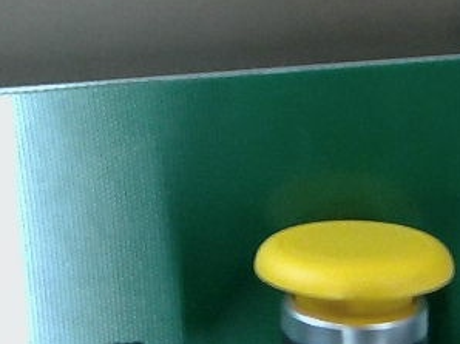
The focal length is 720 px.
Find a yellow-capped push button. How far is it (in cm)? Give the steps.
Pixel: (357, 273)
Endpoints: (257, 273), (453, 273)
Apparent span = 453 − 257 = 196 px
Physical span ≈ 4.1 cm
Distance = focal length × physical span / apparent span = 720 × 4.1 / 196 = 15.1 cm
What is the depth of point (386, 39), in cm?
23.3
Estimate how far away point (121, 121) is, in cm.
16.6
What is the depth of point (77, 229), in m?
0.168
